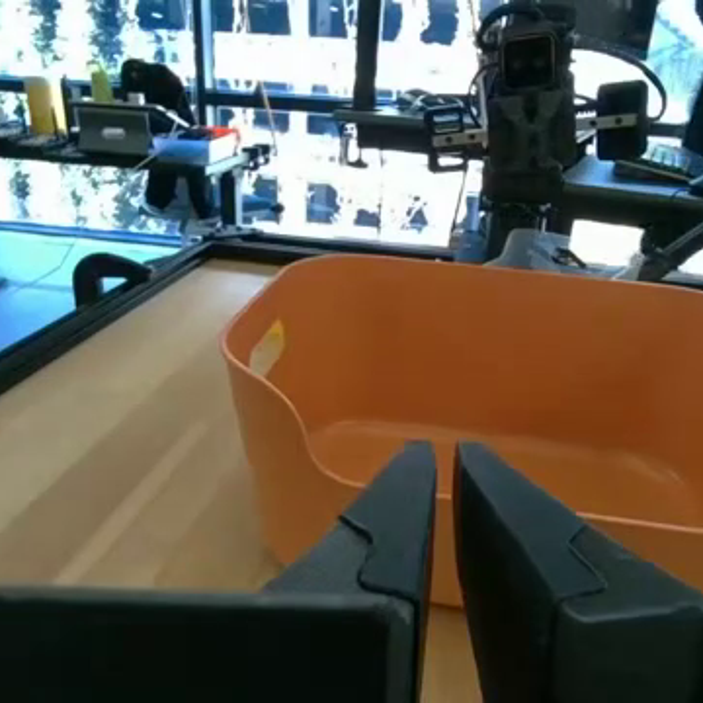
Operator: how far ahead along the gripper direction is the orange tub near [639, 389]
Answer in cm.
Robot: 28.2 cm
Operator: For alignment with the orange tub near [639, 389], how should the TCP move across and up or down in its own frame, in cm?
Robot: 15.8 cm to the right, 10.4 cm down
